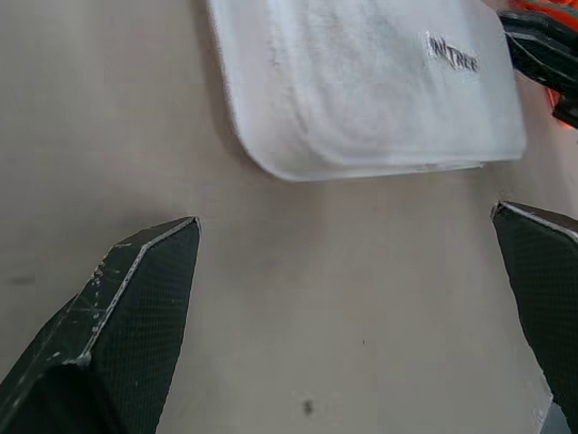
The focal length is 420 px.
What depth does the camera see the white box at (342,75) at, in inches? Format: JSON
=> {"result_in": 4.5}
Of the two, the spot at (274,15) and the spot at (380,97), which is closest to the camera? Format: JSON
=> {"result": "spot at (274,15)"}
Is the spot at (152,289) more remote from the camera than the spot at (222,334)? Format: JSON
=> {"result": false}
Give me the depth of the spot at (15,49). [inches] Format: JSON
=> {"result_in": 3.5}
